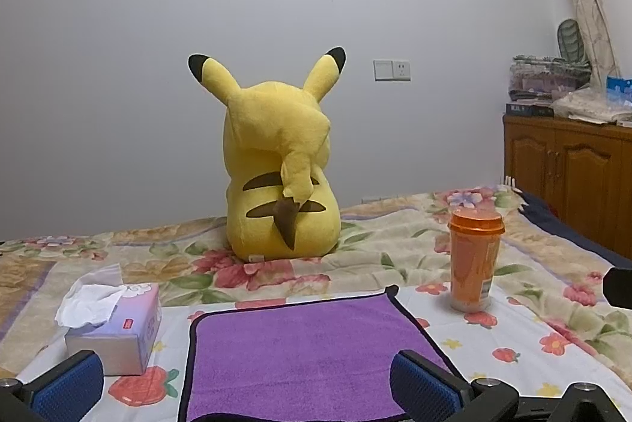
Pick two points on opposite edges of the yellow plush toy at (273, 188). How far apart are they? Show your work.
Real span ≈ 35.3 cm
Endpoints: (267, 81), (277, 258)
Span in pixels = √((277 − 267)² + (258 − 81)²) = 177 px
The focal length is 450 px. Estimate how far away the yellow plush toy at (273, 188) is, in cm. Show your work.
Distance = focal length × real span / span in pixels = 450 × 35.3 / 177 = 89.7 cm
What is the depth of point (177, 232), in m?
1.104
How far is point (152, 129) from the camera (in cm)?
178.1
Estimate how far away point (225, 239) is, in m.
1.015
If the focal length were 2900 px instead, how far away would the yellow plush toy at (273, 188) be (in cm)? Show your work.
Distance = focal length × real span / span in pixels = 2900 × 35.3 / 177 = 578.4 cm
